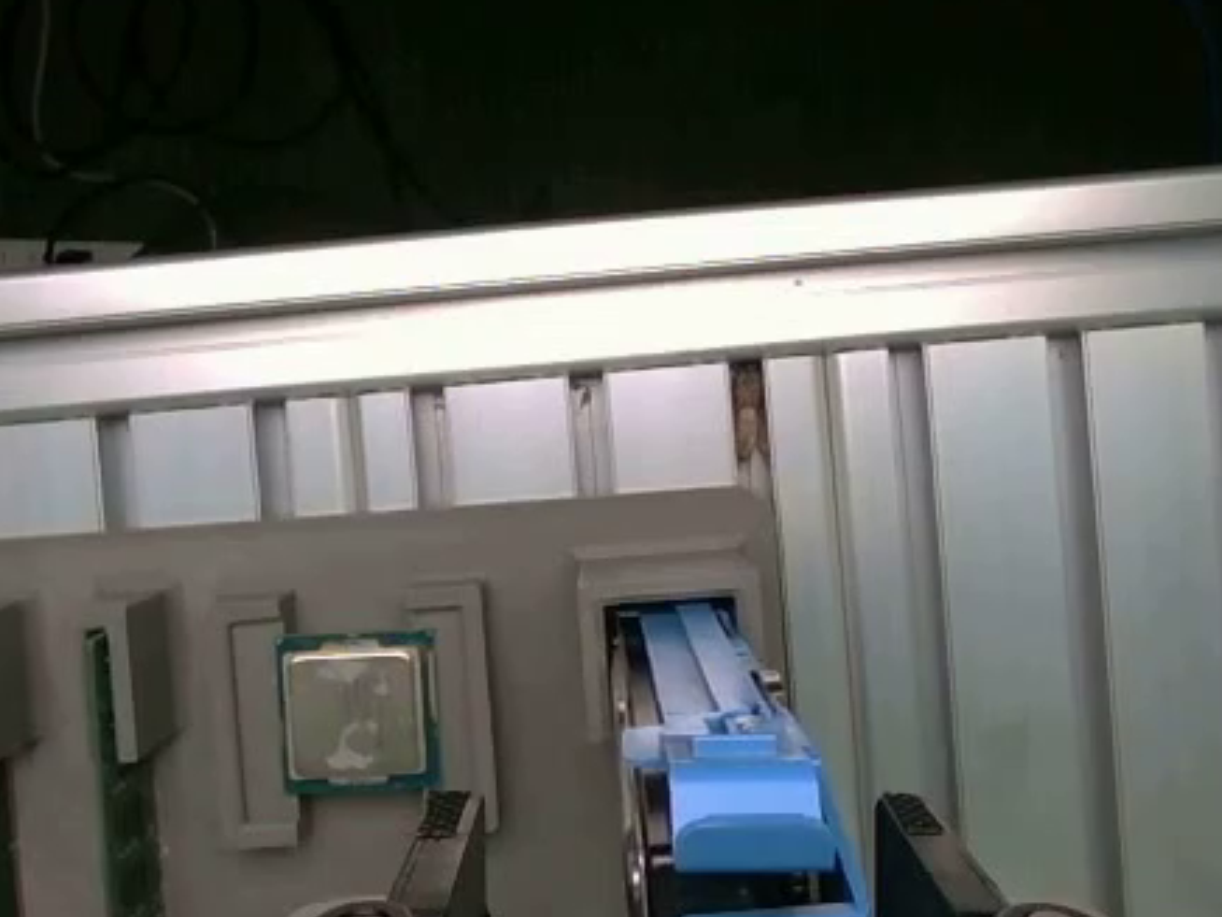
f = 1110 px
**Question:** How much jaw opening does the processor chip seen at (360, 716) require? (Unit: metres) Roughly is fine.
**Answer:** 0.04 metres

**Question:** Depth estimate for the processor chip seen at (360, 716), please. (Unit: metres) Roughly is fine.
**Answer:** 0.26 metres

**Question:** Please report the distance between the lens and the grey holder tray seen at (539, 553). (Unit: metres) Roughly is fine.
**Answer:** 0.27 metres

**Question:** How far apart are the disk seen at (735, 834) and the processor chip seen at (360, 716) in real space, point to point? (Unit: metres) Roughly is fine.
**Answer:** 0.16 metres

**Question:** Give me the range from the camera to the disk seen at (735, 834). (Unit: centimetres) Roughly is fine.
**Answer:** 12 centimetres

